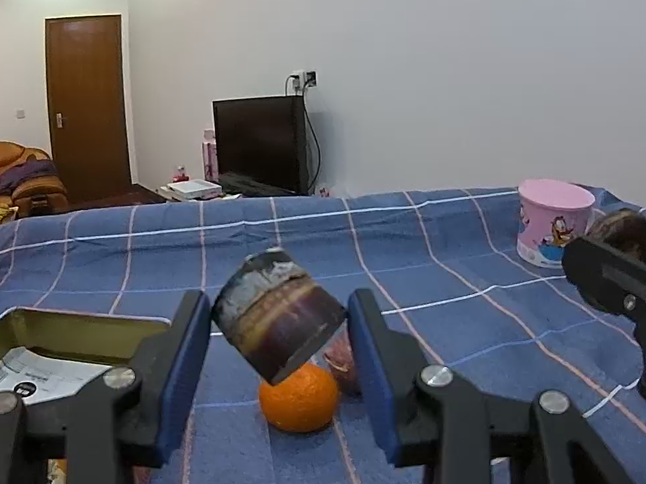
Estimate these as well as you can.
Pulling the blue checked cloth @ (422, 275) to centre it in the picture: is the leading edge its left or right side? Left.
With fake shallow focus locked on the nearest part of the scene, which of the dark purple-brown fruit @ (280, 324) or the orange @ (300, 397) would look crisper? The dark purple-brown fruit.
